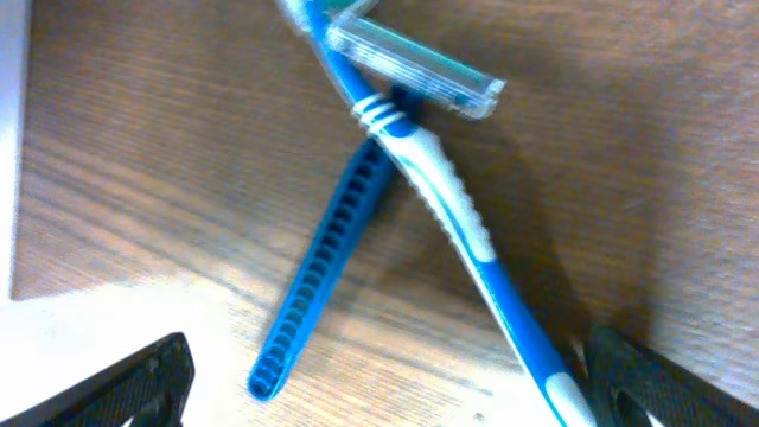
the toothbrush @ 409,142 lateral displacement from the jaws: Right: 0.8 cm.
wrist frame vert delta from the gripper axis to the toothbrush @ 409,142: Up: 4.7 cm.
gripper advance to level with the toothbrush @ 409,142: 2.3 cm.
